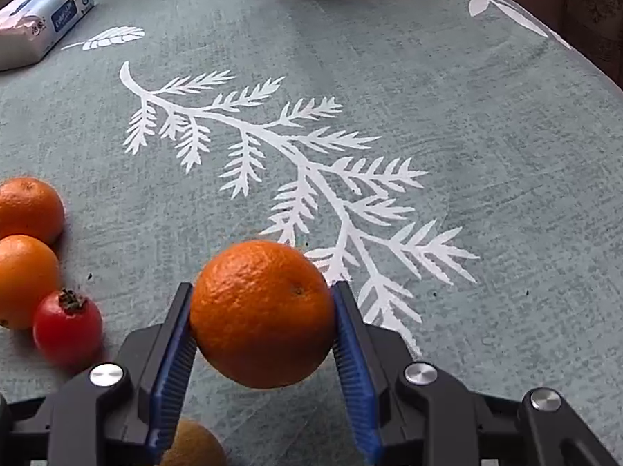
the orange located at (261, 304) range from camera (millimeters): 95
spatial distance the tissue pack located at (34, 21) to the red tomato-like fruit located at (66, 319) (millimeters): 344
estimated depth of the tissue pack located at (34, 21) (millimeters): 355
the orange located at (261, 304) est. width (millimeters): 35
